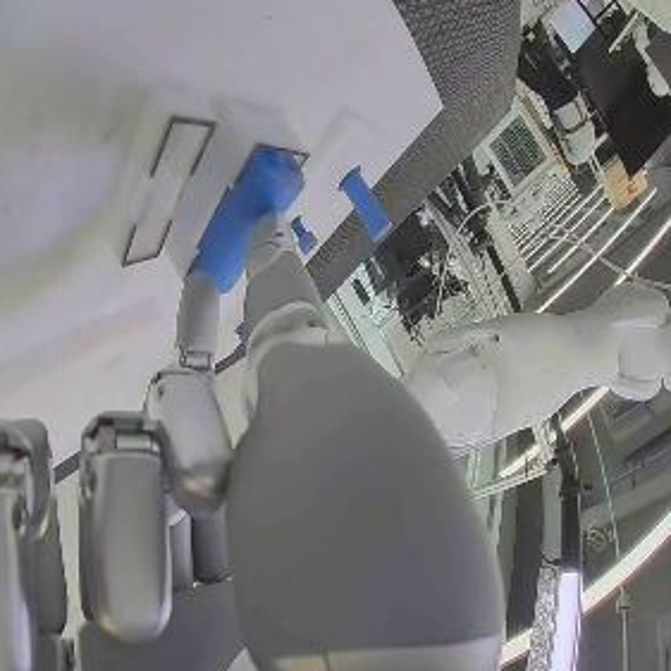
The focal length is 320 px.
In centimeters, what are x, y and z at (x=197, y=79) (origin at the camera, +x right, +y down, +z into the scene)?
(-3.9, -6.7, 8.5)

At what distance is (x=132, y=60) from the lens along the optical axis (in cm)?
6.3

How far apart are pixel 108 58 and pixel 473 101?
412 millimetres

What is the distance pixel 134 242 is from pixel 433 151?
39.2 cm

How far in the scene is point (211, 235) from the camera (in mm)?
131

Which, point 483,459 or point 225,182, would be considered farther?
point 483,459

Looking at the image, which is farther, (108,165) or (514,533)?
(514,533)

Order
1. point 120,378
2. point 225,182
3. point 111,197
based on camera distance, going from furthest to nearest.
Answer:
point 120,378 > point 225,182 > point 111,197

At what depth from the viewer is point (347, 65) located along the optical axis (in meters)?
0.138

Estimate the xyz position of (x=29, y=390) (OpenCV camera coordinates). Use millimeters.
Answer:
(-165, 20, 119)

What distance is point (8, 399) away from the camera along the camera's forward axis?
10.6 cm

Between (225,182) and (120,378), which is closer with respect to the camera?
(225,182)

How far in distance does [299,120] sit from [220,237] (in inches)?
2.45

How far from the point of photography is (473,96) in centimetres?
33.7

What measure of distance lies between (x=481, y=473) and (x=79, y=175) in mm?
2640

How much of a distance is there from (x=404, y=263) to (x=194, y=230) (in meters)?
1.879

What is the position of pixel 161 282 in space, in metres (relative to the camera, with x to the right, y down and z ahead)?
(-0.096, -0.026, 0.161)

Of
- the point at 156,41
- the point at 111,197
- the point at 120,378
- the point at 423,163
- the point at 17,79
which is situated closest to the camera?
the point at 17,79

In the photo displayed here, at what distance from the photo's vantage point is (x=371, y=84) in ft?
0.549

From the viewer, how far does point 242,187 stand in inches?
4.85

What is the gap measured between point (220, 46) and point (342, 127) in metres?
0.109

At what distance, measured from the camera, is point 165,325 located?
0.209m

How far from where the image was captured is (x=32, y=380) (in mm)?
116
